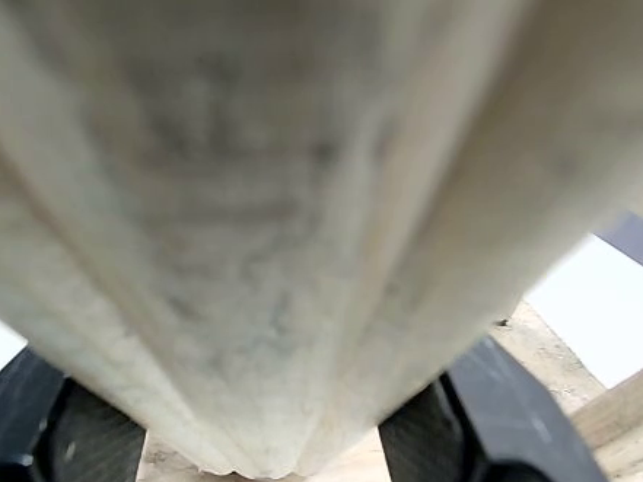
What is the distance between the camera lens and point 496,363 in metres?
0.07

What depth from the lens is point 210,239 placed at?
0.04m

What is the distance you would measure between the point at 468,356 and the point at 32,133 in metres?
0.06

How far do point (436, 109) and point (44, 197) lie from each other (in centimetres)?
3.7

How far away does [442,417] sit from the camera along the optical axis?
0.211 ft

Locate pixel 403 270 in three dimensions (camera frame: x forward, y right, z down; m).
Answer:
(0.052, 0.009, 0.003)

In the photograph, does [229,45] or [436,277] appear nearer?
[229,45]

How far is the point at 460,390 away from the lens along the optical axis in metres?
0.06

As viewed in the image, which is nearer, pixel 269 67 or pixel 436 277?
pixel 269 67

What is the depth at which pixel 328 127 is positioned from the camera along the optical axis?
0.120ft

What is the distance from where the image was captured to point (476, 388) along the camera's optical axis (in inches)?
2.56

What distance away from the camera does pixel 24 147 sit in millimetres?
35

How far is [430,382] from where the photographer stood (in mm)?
68

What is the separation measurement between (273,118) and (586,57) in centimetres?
2.4

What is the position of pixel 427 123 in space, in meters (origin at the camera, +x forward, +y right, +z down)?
(0.039, 0.009, -0.010)

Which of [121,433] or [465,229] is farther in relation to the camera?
[121,433]

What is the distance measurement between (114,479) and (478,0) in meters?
0.08

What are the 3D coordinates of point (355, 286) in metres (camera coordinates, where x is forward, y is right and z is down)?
(0.052, 0.004, 0.005)

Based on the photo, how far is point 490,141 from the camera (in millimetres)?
41
